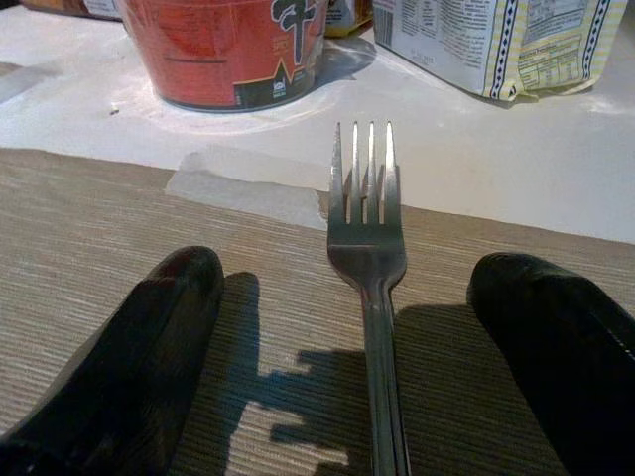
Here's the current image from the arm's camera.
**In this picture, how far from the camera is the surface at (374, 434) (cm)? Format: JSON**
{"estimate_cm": 8.9}

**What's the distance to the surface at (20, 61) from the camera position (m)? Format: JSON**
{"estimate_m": 0.277}

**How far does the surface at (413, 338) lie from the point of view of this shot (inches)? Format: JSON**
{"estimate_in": 4.2}

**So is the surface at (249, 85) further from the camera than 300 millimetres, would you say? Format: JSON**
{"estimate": false}

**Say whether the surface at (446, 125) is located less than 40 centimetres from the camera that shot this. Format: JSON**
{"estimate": true}

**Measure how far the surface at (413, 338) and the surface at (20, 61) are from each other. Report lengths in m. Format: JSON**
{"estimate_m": 0.326}

